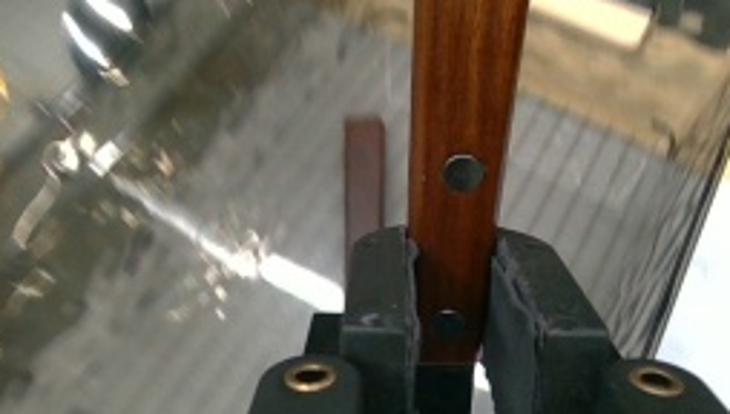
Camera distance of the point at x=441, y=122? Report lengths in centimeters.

8.0

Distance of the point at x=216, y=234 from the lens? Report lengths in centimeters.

24.5

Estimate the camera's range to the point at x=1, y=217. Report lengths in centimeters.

17.8

